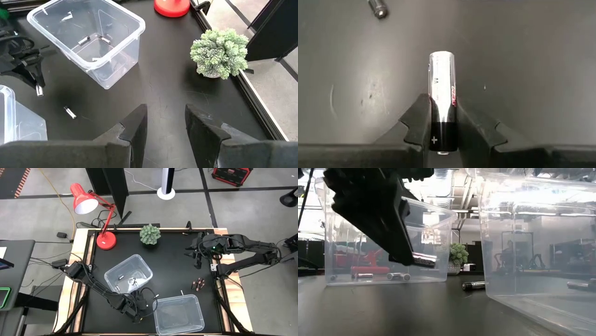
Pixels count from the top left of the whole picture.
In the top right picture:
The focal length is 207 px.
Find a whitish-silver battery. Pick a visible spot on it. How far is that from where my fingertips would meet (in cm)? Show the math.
Where the fingertips would meet: pixel (442, 106), depth ≈ 11.0 cm
Whitish-silver battery: pixel (442, 74), depth ≈ 9.1 cm
Ahead = object depth - fingertip depth = 9.1 - 11.0 = -1.9 cm
Right of the fingertips ≈ -0.2 cm
Down from the fingertips ≈ -1.7 cm
Straight-line distance = √(ahead² + right² + down²) = √((-1.9)² + (-0.2)² + (-1.7)²) = 2.6 cm
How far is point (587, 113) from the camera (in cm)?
13.8
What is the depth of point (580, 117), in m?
0.137
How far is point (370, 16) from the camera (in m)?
0.158
